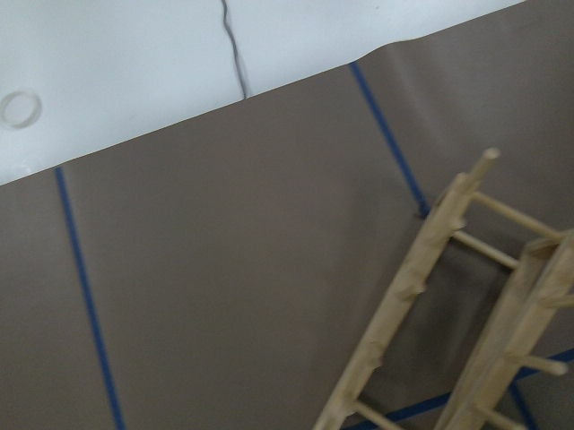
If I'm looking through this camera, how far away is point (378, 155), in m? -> Roughly 0.488 m
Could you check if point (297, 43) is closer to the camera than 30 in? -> Yes
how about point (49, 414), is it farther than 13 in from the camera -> Yes
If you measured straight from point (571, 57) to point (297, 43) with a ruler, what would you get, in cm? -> Roughly 36.6 cm
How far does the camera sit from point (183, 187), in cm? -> Roughly 50.4 cm
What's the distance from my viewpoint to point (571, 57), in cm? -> Roughly 49.3 cm
